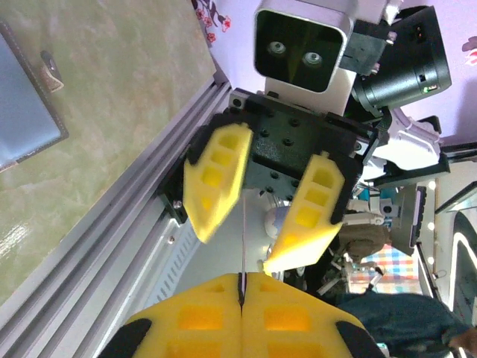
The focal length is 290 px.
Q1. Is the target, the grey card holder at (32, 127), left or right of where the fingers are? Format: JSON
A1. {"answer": "left"}

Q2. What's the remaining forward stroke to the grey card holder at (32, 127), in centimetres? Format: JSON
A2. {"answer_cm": 15.9}

